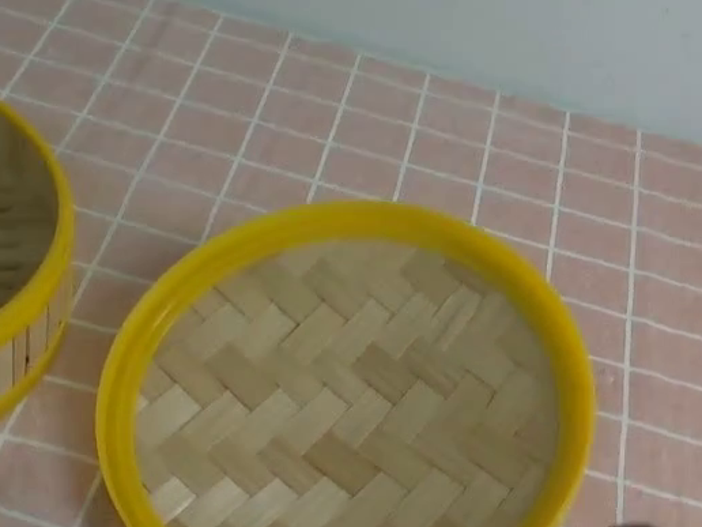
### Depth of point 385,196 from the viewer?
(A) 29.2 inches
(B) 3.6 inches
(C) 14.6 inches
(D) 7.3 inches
(A) 29.2 inches

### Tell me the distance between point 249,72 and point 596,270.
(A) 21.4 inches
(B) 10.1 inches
(B) 10.1 inches

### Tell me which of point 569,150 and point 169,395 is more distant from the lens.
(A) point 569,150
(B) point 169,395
(A) point 569,150

